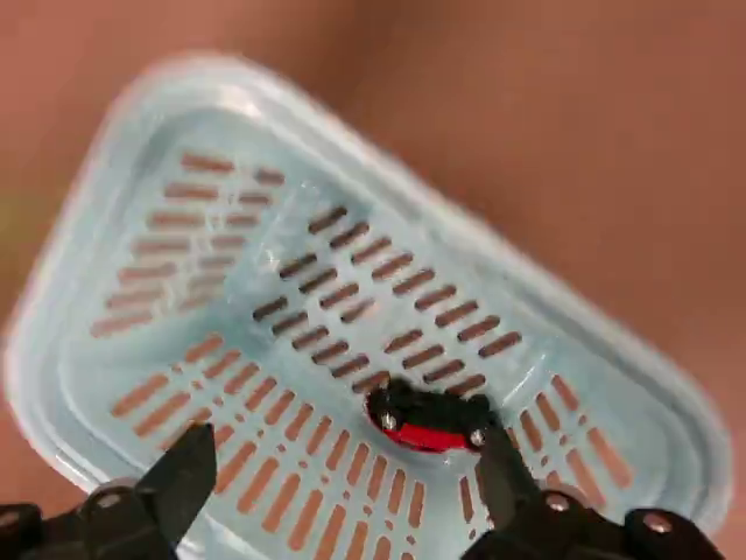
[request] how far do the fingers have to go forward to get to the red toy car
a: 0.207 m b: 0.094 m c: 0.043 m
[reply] a
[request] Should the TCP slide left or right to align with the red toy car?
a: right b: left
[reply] a
